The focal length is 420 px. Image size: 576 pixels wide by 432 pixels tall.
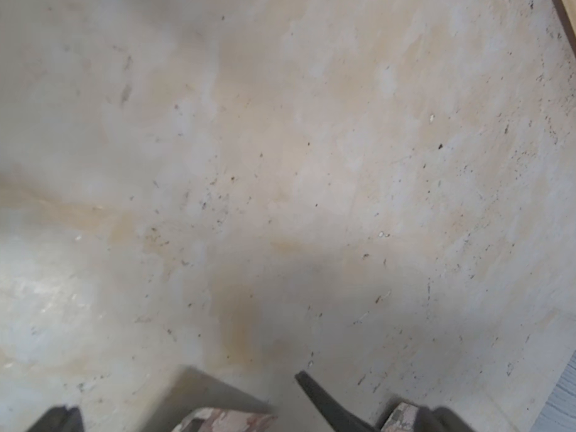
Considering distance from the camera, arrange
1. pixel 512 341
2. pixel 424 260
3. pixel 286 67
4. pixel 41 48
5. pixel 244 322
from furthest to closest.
pixel 512 341 → pixel 424 260 → pixel 244 322 → pixel 286 67 → pixel 41 48

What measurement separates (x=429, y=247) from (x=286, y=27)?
0.181 m

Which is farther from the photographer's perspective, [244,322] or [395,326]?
[395,326]

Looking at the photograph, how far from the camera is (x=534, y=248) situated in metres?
0.418

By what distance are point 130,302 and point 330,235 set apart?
0.102m

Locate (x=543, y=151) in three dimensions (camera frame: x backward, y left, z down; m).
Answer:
(-0.346, -0.191, -0.048)

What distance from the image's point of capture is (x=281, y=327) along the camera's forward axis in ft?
0.706

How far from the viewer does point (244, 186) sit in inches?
6.49

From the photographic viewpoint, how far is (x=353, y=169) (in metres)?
0.205

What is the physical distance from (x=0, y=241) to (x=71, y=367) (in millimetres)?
54

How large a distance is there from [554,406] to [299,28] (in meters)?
0.820

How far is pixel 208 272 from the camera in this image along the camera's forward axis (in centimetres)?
17.0

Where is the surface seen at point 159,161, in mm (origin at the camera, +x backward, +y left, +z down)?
(-136, 43, -17)

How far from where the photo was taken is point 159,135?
133 mm

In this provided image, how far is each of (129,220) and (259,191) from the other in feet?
0.180

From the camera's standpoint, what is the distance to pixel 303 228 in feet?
0.650

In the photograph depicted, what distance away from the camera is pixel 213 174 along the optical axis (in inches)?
6.01

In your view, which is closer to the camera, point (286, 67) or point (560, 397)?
point (286, 67)

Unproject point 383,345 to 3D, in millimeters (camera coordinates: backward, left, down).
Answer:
(-296, -60, 78)

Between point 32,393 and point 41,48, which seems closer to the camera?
point 41,48

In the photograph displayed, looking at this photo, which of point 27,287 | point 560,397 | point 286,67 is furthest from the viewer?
point 560,397

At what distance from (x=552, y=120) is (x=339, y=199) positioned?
220mm

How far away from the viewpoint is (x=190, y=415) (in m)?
0.194
